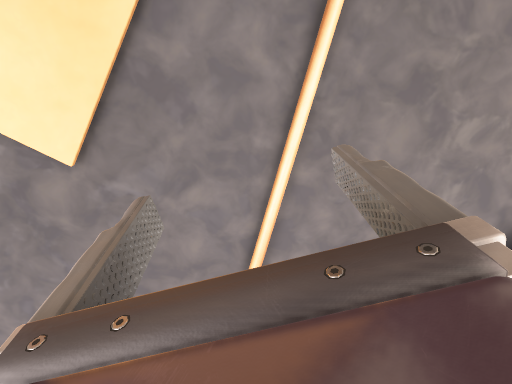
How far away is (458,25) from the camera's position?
12.60 inches

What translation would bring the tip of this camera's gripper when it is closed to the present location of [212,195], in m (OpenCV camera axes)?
(-0.047, 0.006, 0.195)

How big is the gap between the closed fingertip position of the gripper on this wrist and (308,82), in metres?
0.188

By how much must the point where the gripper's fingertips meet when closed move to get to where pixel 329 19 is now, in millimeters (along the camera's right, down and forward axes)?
(79, -168, 113)

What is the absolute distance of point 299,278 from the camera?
68 millimetres

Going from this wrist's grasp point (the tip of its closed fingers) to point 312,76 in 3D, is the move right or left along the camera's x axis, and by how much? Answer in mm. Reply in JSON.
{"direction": "right", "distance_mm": 66}

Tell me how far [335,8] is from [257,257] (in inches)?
11.62

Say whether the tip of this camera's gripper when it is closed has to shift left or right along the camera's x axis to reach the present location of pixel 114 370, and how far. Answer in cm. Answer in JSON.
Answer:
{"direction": "left", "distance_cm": 2.0}

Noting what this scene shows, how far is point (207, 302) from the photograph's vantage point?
2.71 inches

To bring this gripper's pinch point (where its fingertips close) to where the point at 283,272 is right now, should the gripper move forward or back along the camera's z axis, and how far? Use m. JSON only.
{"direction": "back", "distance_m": 0.114}

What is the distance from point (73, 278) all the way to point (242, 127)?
264mm

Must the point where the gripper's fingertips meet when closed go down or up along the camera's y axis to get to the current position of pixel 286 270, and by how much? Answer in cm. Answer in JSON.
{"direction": "down", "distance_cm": 2.0}

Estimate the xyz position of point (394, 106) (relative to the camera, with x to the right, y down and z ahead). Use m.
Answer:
(0.159, -0.098, 0.349)

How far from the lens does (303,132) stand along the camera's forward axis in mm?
356

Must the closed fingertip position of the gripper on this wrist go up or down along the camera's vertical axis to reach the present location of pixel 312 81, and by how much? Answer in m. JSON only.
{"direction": "up", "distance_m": 0.115}

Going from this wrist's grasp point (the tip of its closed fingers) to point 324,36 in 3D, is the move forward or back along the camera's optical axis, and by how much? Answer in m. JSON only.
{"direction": "forward", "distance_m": 0.119}

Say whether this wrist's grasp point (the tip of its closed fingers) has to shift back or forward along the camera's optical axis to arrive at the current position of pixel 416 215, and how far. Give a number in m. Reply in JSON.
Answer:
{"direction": "back", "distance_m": 0.088}

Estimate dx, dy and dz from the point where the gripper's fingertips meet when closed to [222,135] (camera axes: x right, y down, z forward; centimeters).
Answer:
(-3.2, -6.4, 16.7)

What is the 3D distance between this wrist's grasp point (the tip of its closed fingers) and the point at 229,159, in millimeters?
184
